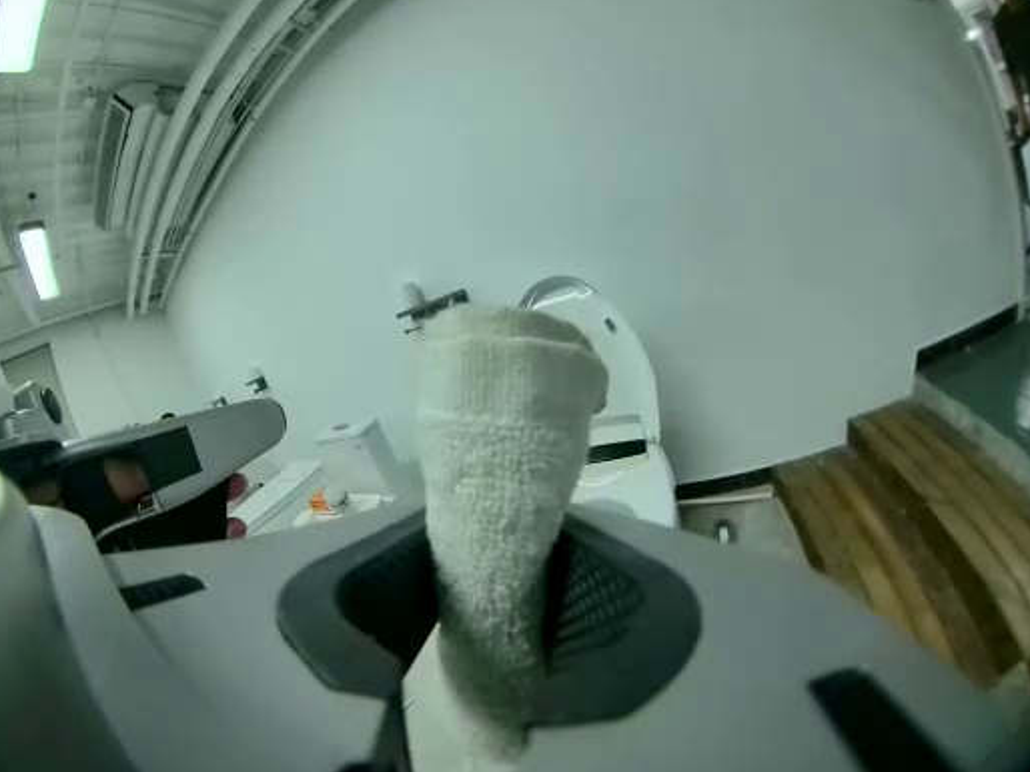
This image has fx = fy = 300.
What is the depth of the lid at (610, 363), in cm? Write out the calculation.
Real span ≈ 53.6 cm
Edge pixels: (549, 279), (659, 430)
Span in pixels = √((659 - 549)² + (430 - 279)²) = 187 px
Distance = focal length · real span / span in pixels = 300 · 53.6 / 187 = 86.0 cm
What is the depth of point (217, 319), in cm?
205.3
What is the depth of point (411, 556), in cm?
7.2
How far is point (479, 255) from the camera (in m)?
1.078
